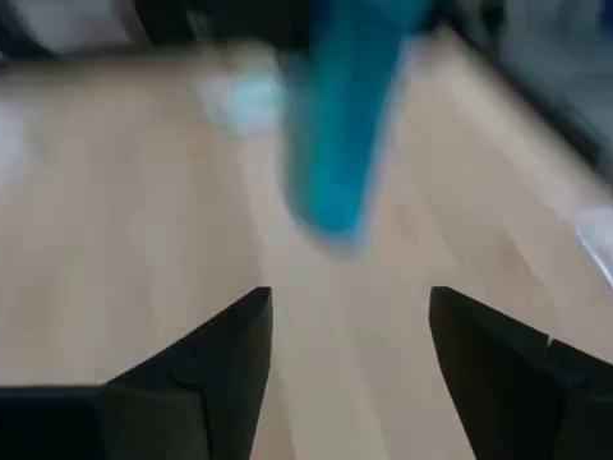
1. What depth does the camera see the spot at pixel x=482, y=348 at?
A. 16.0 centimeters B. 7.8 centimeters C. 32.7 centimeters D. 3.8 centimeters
B. 7.8 centimeters
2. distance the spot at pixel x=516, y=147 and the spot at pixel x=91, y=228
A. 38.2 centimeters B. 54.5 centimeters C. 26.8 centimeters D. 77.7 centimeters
A. 38.2 centimeters
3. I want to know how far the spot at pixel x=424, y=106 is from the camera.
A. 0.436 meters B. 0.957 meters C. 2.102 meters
A. 0.436 meters
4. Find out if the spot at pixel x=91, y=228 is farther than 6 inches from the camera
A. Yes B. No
A. Yes
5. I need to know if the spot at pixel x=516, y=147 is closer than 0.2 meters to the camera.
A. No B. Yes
A. No
